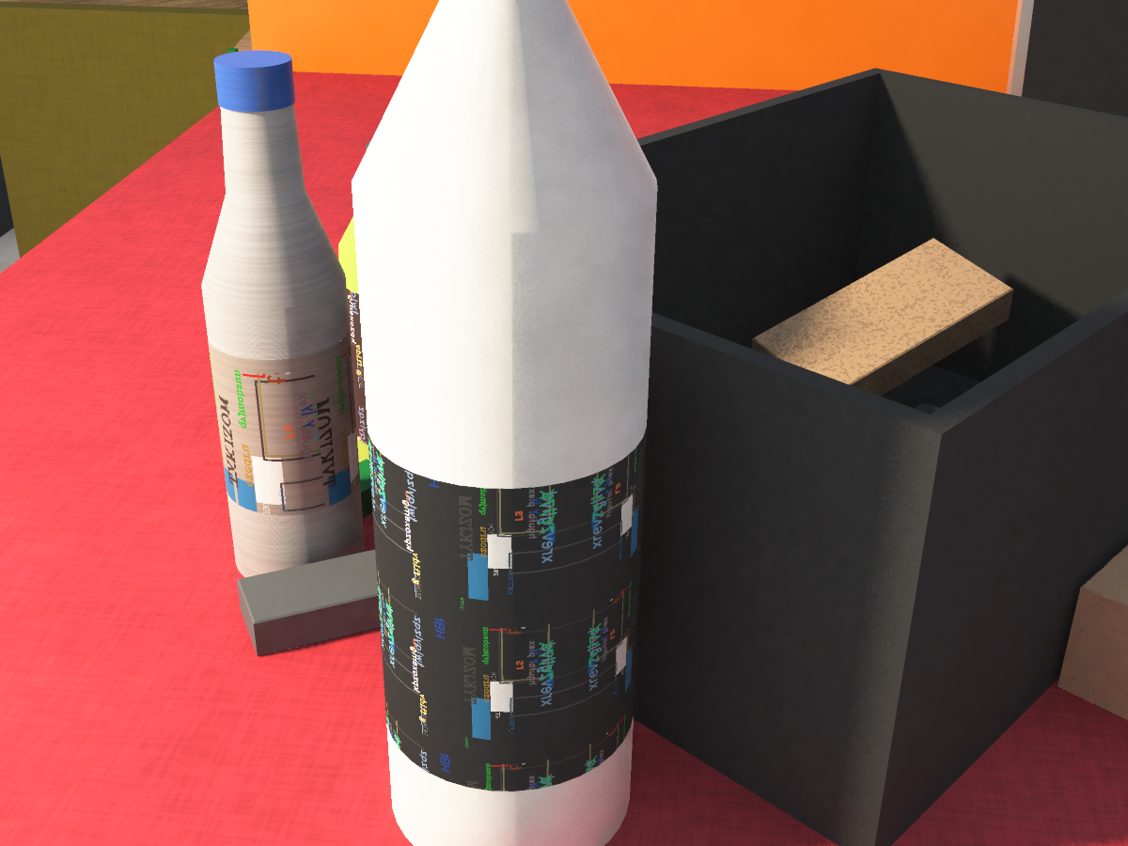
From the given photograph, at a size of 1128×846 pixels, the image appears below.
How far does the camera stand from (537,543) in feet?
1.293

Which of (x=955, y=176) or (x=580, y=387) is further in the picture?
(x=955, y=176)

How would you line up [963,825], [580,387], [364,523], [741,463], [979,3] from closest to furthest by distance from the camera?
[580,387] < [741,463] < [963,825] < [364,523] < [979,3]

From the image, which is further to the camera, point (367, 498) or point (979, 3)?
point (979, 3)

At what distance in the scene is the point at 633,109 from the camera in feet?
4.429

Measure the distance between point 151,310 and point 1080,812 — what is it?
64.6cm

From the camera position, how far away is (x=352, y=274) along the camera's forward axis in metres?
0.653

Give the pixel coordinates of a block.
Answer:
(310, 603)

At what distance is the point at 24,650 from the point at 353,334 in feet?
0.702

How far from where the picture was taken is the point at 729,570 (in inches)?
18.27

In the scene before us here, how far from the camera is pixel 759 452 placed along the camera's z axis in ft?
1.431

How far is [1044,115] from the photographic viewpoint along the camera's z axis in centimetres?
71.6

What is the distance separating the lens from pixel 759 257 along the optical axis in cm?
74.7

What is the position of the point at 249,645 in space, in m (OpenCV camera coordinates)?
(-0.134, 0.095, 0.570)

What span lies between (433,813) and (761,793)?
0.123m

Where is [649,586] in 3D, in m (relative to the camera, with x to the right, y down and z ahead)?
(0.032, 0.061, 0.497)

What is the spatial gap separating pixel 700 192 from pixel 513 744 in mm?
351

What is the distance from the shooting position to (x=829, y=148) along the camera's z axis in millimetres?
762
